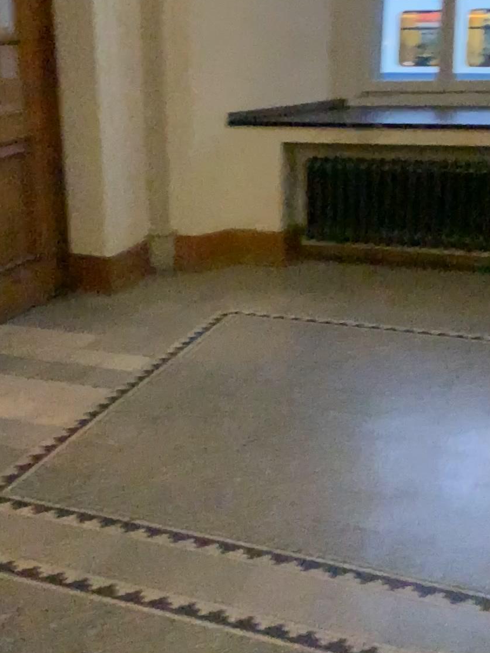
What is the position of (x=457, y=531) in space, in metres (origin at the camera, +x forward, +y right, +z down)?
(2.81, 0.63, 0.60)

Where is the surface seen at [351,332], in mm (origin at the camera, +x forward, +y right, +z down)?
(4490, 511, 31)

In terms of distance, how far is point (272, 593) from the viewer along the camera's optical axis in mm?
2518

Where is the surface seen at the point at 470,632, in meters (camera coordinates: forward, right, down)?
(2.36, 0.55, 0.75)

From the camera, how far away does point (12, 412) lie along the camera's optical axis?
11.9ft

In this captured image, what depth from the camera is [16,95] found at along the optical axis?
15.4 ft

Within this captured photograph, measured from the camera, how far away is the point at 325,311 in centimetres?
479

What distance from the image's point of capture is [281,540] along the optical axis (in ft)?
9.07

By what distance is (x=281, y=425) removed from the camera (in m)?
3.52

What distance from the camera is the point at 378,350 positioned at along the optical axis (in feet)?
14.0

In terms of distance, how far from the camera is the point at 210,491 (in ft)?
9.99

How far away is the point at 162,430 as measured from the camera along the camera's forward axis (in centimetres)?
349
